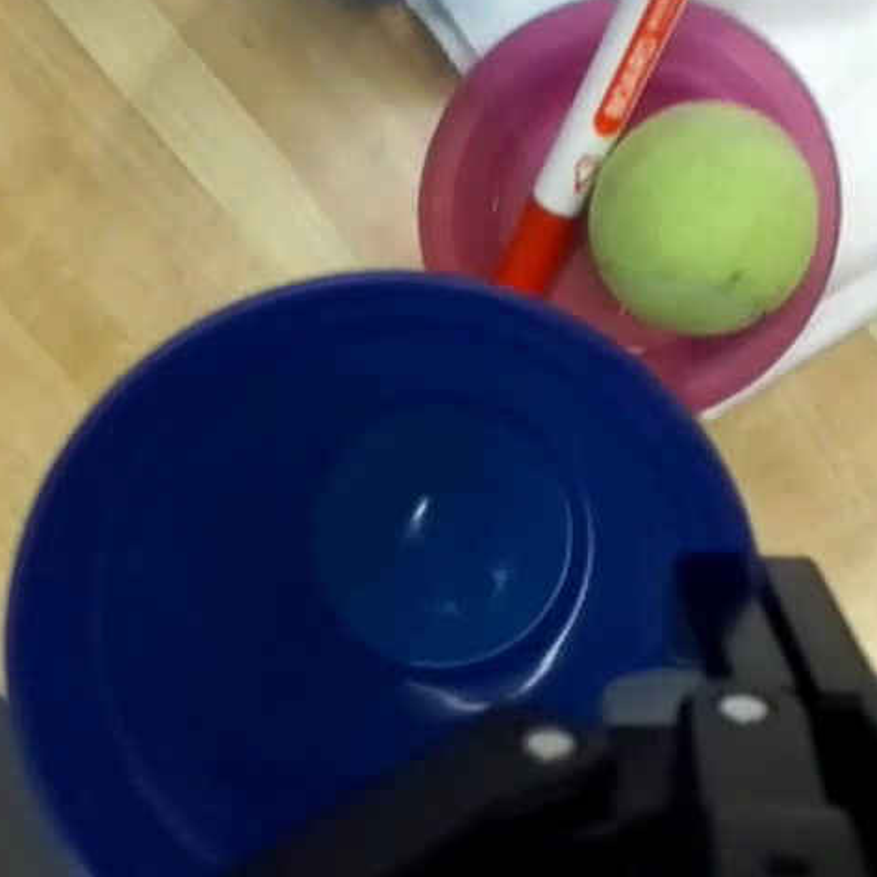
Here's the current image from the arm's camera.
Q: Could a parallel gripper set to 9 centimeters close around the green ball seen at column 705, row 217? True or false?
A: True.
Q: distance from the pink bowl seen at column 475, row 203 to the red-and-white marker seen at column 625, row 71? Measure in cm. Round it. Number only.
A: 6
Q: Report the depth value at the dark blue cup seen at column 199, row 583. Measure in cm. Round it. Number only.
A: 20
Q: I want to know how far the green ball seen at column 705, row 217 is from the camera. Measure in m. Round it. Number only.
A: 0.36
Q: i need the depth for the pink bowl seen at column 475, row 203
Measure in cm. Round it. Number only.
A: 41
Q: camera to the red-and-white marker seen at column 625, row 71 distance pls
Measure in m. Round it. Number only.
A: 0.37
